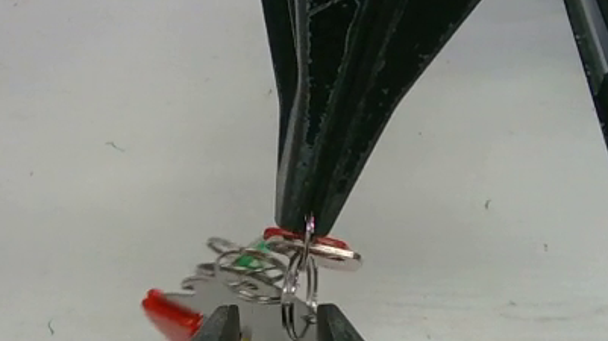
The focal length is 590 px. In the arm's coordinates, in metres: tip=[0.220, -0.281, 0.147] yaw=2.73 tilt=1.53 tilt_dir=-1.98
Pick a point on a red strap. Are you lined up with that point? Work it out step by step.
Red strap: pixel (176, 323)
Where the gripper would land if lowered vertically: (282, 332)
Error right in the picture ≈ -0.038 m
Error up in the picture ≈ 0.018 m
Picture right, in the arm's axes = (cos(yaw), sin(yaw)) = (cos(2.73), sin(2.73)) = (-0.916, 0.400)
Picture up, in the arm's axes = (-sin(yaw), cos(yaw)) = (-0.400, -0.916)
Move = error right × picture right + error up × picture up = -0.038 × (-0.916, 0.400) + 0.018 × (-0.400, -0.916) = (0.028, -0.032) m
Target = tip + move = (0.220, -0.281) + (0.028, -0.032) = (0.248, -0.313) m
Distance to move = √(0.028² + (-0.032)²) = 0.043 m
Lined up (within 0.02 m)? 0.043 ≥ 0.02, so no
